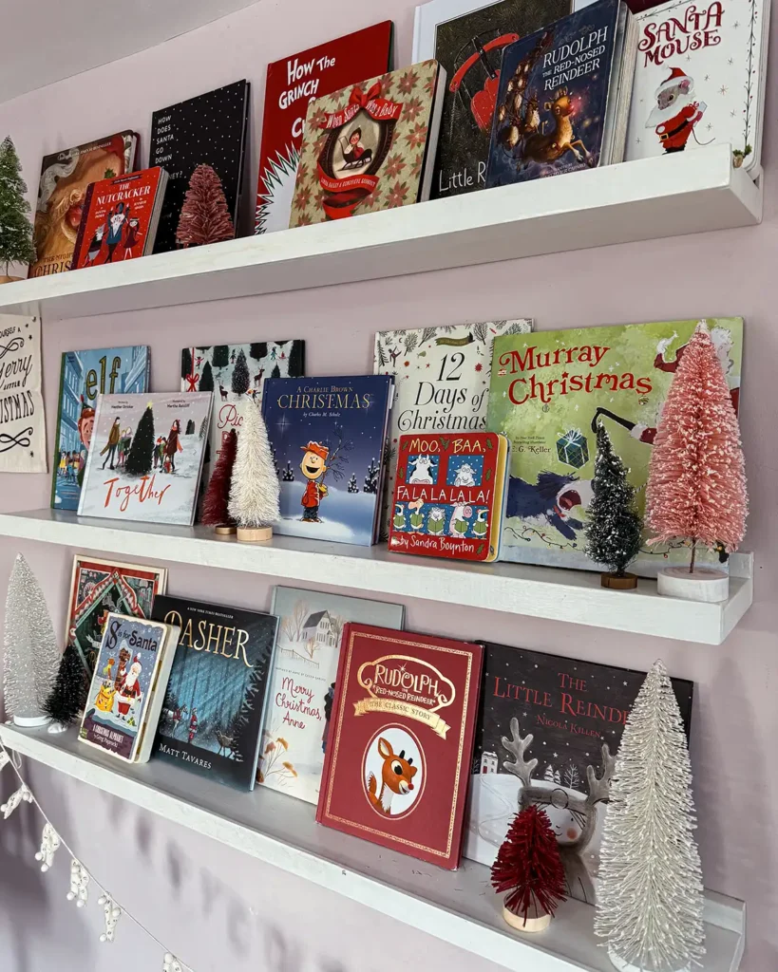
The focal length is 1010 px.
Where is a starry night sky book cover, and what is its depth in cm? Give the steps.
Position in the image: (550, 751)
Edge pixels: (490, 865), (570, 659)
Apparent span = sqrt((570 - 490)**2 + (865 - 659)**2) = 221 px
Physical span ~ 25.3 cm
Distance from the camera = focal length * physical span / apparent span = 1010 * 25.3 / 221 = 115.6 cm
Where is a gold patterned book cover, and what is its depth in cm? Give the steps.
Position in the image: (370, 146)
Edge pixels: (291, 226), (443, 70)
Apparent span = sqrt((443 - 291)**2 + (226 - 70)**2) = 218 px
Physical span ~ 25.7 cm
Distance from the camera = focal length * physical span / apparent span = 1010 * 25.7 / 218 = 119.1 cm
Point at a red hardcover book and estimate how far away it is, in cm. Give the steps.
Position in the image: (402, 740)
Edge pixels: (398, 850), (406, 632)
Apparent span = sqrt((406 - 398)**2 + (850 - 632)**2) = 218 px
Physical span ~ 26.8 cm
Distance from the camera = focal length * physical span / apparent span = 1010 * 26.8 / 218 = 124.2 cm
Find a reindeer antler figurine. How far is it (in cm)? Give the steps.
Position in the image: (562, 808)
Edge pixels: (516, 719), (593, 899)
Apparent span = sqrt((593 - 516)**2 + (899 - 719)**2) = 196 px
Physical span ~ 22.1 cm
Distance from the camera = focal length * physical span / apparent span = 1010 * 22.1 / 196 = 113.9 cm
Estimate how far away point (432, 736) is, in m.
1.222
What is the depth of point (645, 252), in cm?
111.4
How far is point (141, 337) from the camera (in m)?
1.561
